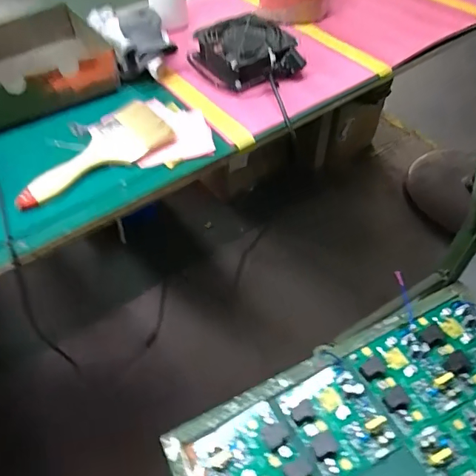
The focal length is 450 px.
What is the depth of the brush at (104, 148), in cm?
53.9
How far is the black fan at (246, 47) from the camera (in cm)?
66.1
